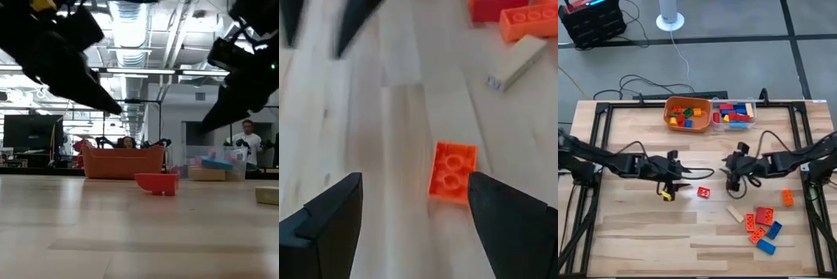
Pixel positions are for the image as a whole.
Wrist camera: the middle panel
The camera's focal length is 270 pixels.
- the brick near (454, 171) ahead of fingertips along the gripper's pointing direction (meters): 0.090
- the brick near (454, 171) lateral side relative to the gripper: right
